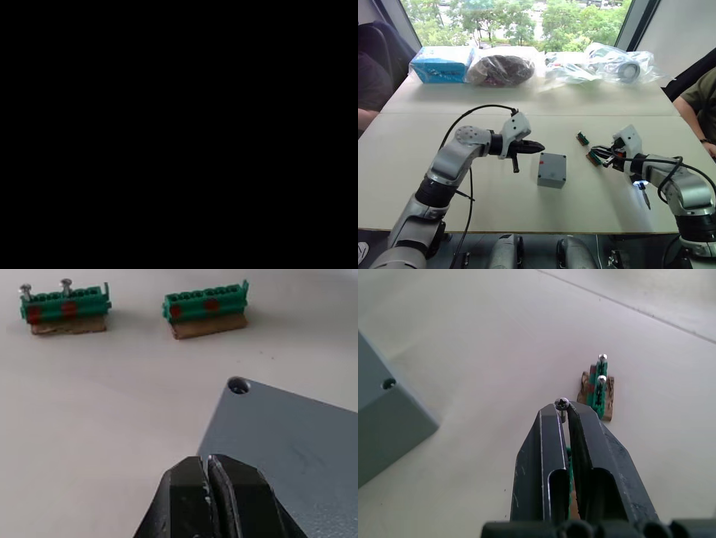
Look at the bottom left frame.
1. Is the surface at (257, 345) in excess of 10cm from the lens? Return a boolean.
True
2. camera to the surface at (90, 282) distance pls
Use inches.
11.7in.
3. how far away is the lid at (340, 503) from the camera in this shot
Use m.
0.141m.
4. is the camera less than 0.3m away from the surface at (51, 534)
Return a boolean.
True
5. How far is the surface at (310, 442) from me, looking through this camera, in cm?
15.4cm.
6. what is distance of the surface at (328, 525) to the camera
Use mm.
136mm.
